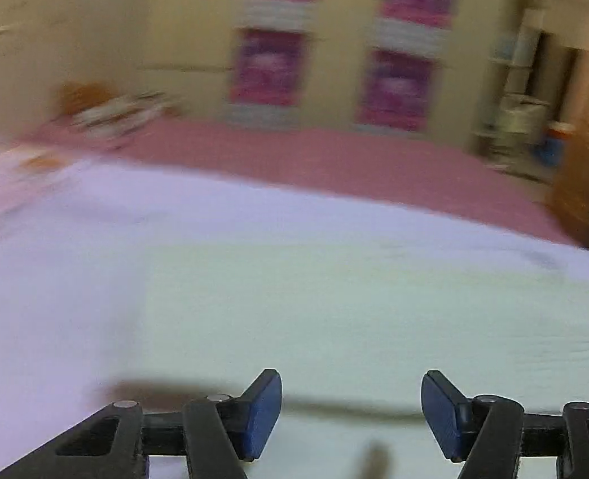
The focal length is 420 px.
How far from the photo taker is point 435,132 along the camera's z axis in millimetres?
2487

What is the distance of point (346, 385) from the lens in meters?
0.189

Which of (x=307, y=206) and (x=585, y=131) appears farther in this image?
(x=585, y=131)

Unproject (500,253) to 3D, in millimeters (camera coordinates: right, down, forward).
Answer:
(185, 10, 347)

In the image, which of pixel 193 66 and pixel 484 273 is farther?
pixel 193 66

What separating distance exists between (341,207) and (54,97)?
1617 mm

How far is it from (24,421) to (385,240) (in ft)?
0.929

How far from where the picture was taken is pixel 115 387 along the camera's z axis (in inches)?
6.61

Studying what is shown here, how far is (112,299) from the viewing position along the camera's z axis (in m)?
0.220

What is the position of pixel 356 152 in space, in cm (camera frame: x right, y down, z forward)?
(24.4, -35.5, 165.2)

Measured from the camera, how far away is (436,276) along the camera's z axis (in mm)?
296

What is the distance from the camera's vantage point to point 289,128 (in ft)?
8.214

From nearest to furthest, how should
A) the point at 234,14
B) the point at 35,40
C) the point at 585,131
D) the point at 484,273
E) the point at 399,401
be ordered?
the point at 399,401 → the point at 484,273 → the point at 35,40 → the point at 234,14 → the point at 585,131

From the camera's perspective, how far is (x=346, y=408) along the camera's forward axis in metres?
0.176

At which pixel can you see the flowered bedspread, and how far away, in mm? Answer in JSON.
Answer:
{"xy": [14, 284], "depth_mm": 213}

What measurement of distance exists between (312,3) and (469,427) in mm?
2518

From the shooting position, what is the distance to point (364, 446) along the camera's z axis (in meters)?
0.158

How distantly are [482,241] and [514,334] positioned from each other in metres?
0.143

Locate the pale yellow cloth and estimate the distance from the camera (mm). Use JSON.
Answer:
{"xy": [380, 317], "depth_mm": 241}
